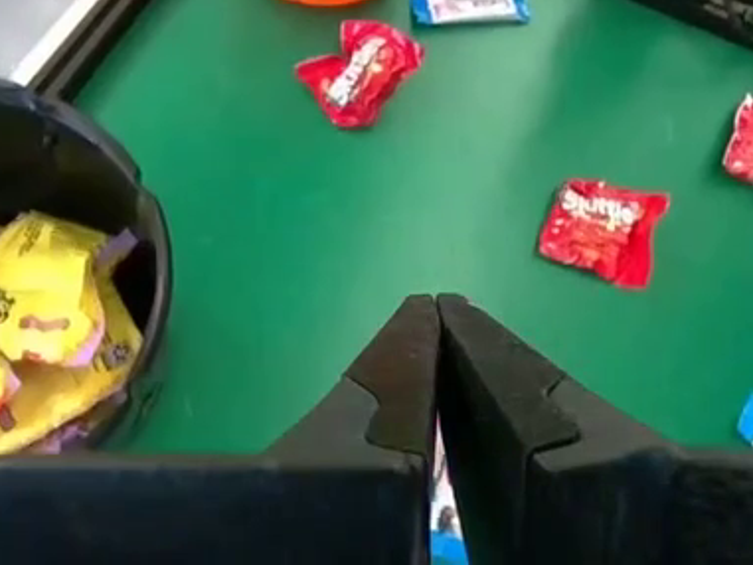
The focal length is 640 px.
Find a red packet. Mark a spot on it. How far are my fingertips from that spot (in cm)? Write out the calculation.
Where the fingertips would meet: pixel (441, 326), depth ≈ 11.0 cm
Red packet: pixel (603, 218), depth ≈ 42.6 cm
Ahead = object depth − fingertip depth = 42.6 − 11.0 = 31.6 cm
Right of the fingertips ≈ 13.8 cm
Down from the fingertips ≈ -1.7 cm
Total distance = √(ahead² + right² + down²) = √(31.6² + 13.8² + (-1.7)²) = 34.5 cm
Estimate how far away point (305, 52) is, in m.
0.459
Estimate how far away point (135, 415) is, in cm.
27.5
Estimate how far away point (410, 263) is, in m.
0.404
